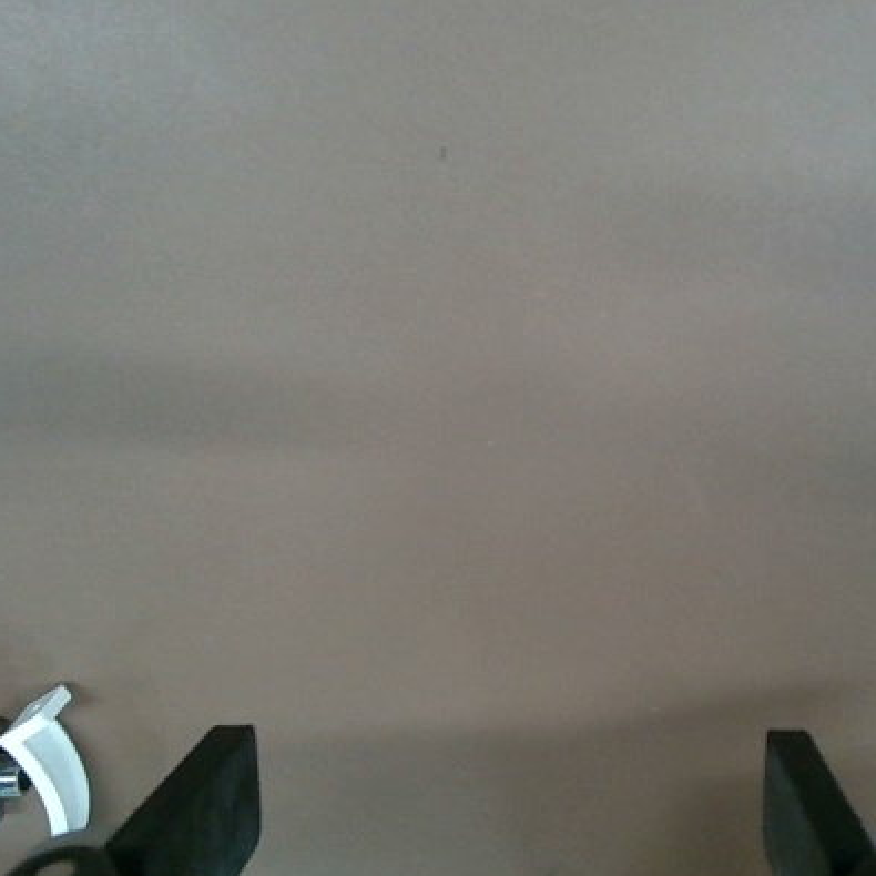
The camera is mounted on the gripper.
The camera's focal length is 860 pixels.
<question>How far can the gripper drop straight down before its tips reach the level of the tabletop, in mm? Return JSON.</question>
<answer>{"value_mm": 232}</answer>
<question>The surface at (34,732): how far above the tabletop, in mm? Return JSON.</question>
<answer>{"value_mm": 18}</answer>
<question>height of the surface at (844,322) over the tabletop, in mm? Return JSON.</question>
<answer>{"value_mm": 0}</answer>
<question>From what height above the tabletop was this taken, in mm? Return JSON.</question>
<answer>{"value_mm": 364}</answer>
